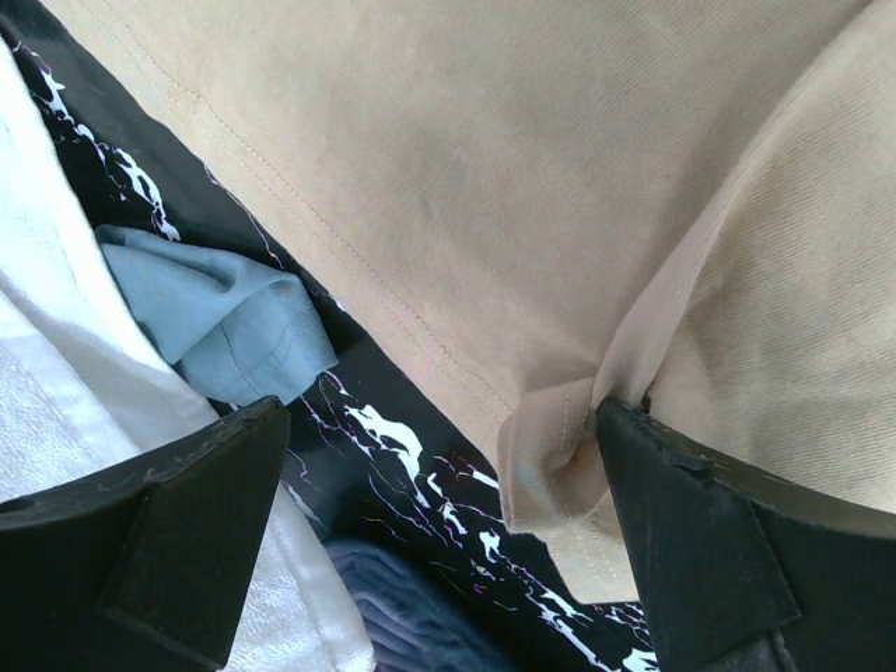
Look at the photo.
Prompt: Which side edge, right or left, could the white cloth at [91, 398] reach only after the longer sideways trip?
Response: right

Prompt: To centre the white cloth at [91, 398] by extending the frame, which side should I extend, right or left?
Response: left

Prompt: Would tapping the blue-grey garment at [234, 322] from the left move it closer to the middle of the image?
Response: yes

